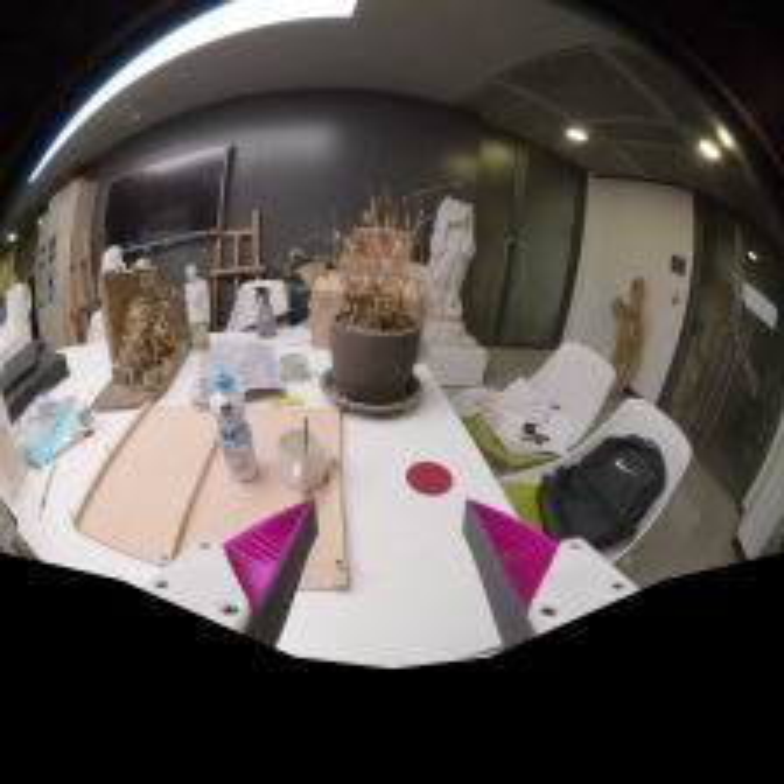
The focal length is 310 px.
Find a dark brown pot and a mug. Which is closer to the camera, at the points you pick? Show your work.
Dark brown pot: pixel (365, 365), depth ≈ 69.5 cm
Mug: pixel (299, 470), depth ≈ 47.8 cm
Comparison: 47.8 < 69.5
Closer: mug
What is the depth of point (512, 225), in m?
2.877
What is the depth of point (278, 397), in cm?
77.3
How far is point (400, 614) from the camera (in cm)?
32.8
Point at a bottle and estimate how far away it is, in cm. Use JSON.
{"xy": [225, 404], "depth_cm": 42.0}
